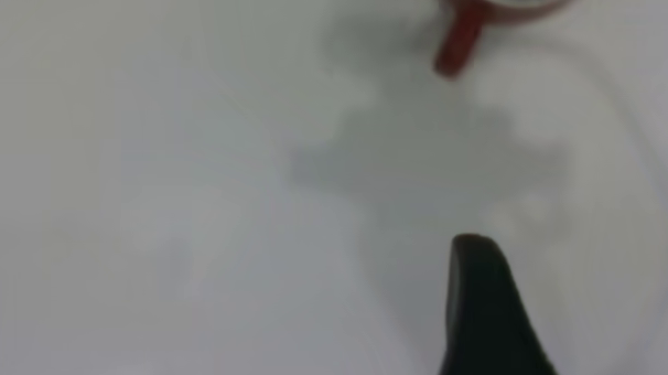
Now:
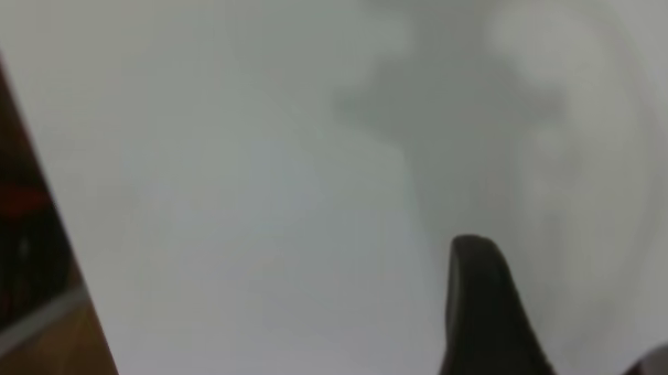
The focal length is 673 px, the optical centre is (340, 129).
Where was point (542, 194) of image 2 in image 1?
[576, 270]
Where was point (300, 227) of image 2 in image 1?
[285, 344]
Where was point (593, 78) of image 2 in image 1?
[616, 124]
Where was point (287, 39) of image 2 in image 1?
[244, 117]
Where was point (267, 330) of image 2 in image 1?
out of view
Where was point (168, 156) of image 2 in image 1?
[115, 274]
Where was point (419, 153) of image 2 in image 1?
[419, 237]
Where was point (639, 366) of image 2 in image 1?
out of view
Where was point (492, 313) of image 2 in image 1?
on the gripper
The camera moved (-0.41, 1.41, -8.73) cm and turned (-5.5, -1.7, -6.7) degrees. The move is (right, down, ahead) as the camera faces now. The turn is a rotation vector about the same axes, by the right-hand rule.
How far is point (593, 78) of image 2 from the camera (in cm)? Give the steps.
Same point in image 1: (616, 124)
Lens distortion: small
With the camera's turn undone = (616, 124) rotated by (5.5, 1.7, 6.7) degrees = (643, 93)
Shift in x = 643 − 593 = 50 px
Pixels from centre = 643 − 340 = 303 px
Depth = (focal length × move right − pixels from centre × move ahead) ÷ shift = (673 × (-0.41) − 303 × (-8.73)) ÷ 50 = (-275.93 − (-2645.19)) ÷ 50 = 2369.26 ÷ 50 = 47.4 cm
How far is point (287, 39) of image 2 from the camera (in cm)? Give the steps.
Same point in image 1: (244, 117)
Lens distortion: small
With the camera's turn undone = (244, 117) rotated by (5.5, 1.7, 6.7) degrees = (270, 42)
Shift in x = 270 − 287 = -17 px
Pixels from centre = 270 − 340 = -70 px
Depth = (focal length × move right − pixels from centre × move ahead) ÷ shift = (673 × (-0.41) − (-70) × (-8.73)) ÷ (-17) = (-275.93 − 611.1) ÷ (-17) = -887.03 ÷ (-17) = 52.2 cm
